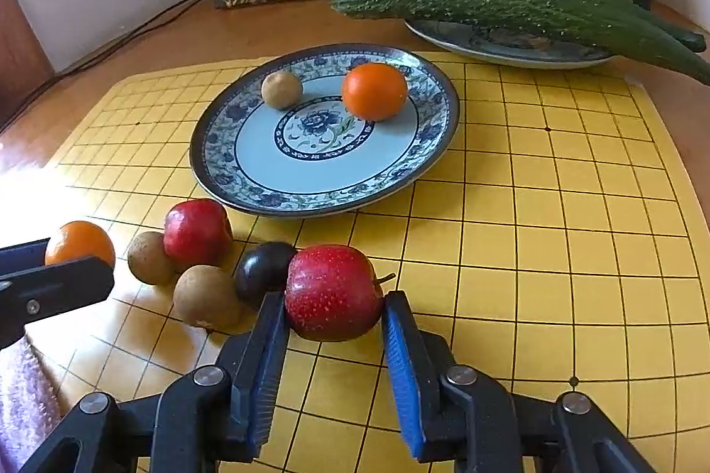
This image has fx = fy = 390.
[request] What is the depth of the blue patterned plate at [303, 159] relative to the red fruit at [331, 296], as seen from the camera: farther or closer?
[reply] farther
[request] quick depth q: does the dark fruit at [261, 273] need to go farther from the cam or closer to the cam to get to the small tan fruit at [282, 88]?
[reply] farther
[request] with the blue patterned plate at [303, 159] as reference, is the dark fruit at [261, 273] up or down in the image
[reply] down
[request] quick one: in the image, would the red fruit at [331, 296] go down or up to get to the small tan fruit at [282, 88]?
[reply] up
